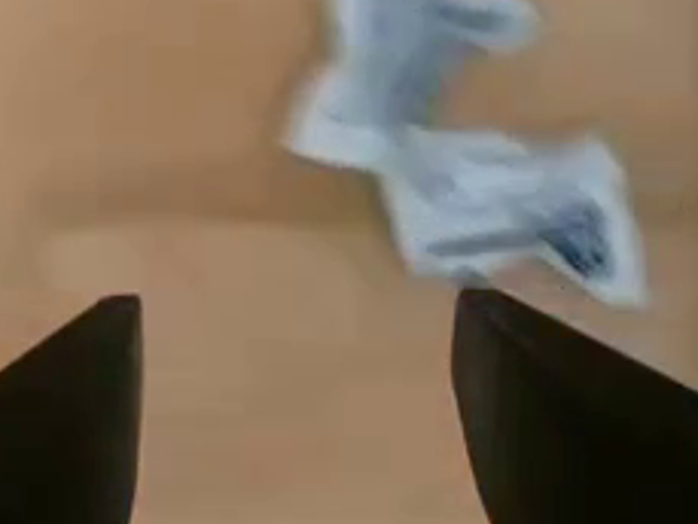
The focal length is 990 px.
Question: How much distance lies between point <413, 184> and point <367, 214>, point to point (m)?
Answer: 0.012 meters

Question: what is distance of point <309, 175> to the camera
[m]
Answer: 0.212 meters

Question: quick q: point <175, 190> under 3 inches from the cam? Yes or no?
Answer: no

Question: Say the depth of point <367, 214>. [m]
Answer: 0.216 meters

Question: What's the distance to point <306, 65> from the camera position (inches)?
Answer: 8.1 inches

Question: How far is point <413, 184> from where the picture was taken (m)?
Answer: 0.213 meters

